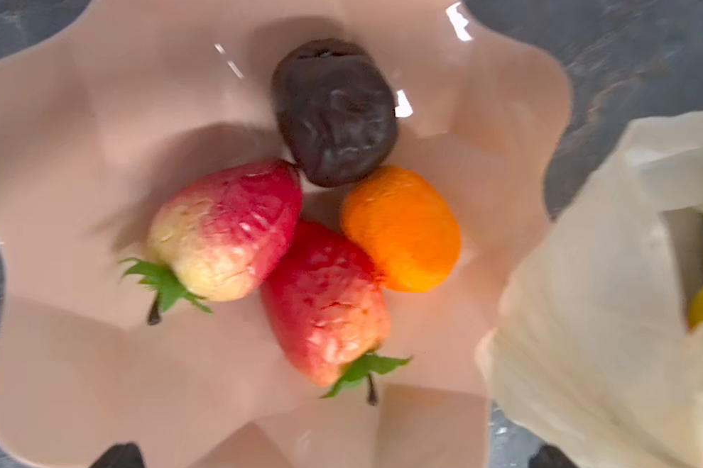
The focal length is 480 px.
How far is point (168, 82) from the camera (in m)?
0.203
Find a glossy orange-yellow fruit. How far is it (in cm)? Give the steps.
Position in the image: (400, 223)
Edges: (365, 178), (443, 280)
Apparent size = √((443 − 365)² + (280 − 178)²) = 128 px
Real size ≈ 5.4 cm
Distance = focal length × real size / apparent size = 480 × 5.4 / 128 = 20.2 cm
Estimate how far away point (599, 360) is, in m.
0.133
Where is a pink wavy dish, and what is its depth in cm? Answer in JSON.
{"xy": [131, 105], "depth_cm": 19.6}
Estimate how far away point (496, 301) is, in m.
0.228
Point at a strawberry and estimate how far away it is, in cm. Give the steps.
Position in the image: (220, 235)
Edges: (142, 277), (302, 197)
Apparent size = √((302 − 142)² + (277 − 197)²) = 179 px
Real size ≈ 7.1 cm
Distance = focal length × real size / apparent size = 480 × 7.1 / 179 = 19.0 cm
